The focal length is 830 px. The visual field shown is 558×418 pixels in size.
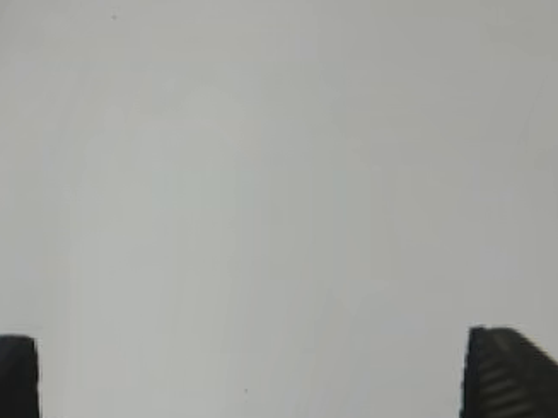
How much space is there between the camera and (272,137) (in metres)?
0.46

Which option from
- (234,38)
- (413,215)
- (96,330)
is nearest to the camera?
(96,330)

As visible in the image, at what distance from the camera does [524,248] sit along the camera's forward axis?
42.5 cm

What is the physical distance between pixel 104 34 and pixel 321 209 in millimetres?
177

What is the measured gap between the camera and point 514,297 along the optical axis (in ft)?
1.33

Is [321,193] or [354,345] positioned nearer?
[354,345]

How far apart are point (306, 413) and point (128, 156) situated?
170 mm

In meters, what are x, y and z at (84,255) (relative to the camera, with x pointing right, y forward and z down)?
(-0.095, 0.407, 0.023)

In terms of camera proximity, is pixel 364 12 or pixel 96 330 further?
pixel 364 12

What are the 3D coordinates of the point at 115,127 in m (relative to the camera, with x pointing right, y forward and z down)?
(-0.090, 0.458, -0.045)

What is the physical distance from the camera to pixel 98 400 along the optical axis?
14.27 inches

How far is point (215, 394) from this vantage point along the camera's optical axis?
367 mm

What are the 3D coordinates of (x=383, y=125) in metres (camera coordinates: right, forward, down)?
(0.058, 0.469, -0.047)

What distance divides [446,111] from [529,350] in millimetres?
381

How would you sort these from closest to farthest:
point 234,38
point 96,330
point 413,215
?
1. point 96,330
2. point 413,215
3. point 234,38

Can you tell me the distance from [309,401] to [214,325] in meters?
0.06

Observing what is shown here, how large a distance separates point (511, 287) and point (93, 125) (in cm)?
23.6

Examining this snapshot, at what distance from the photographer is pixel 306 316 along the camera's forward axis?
394mm

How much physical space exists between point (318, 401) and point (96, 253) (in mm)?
130

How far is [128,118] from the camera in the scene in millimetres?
463

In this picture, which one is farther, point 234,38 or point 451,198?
point 234,38

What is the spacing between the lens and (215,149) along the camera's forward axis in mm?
452

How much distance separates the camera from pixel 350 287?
1.329 ft
